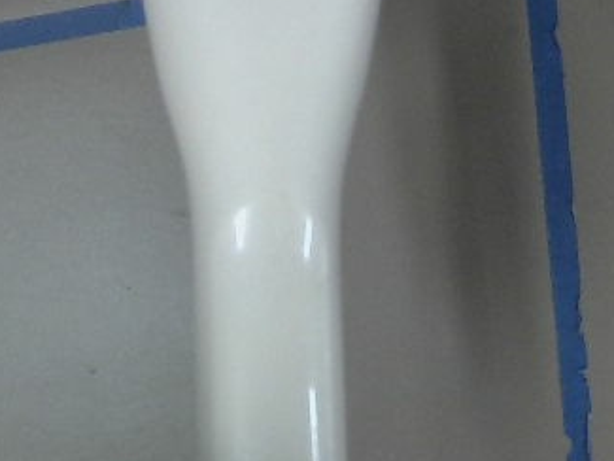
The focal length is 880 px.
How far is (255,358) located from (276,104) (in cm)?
3.7

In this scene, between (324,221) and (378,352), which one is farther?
(378,352)

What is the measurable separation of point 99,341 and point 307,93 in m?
0.217

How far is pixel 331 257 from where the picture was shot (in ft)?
0.435

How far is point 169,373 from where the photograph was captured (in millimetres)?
324

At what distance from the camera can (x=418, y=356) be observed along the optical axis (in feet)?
1.060

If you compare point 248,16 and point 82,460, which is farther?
point 82,460

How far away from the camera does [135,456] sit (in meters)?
0.328

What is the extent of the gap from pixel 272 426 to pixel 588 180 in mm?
219

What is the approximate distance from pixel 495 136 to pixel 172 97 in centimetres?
20.0

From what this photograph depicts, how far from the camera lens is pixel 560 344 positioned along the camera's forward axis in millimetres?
323

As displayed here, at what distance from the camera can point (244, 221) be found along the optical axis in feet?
0.422

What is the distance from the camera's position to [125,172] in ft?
1.033

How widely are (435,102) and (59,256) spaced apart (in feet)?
0.478

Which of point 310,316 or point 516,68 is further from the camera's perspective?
point 516,68

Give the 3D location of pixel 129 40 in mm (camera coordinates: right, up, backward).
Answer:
(-63, 67, -309)

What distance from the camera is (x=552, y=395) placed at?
325 millimetres

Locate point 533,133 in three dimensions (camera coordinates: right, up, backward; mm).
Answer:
(77, 33, -314)

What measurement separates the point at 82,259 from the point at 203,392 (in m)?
0.199

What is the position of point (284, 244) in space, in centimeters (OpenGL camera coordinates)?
(-0.3, -0.2, -12.9)

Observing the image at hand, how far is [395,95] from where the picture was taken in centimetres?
31.3
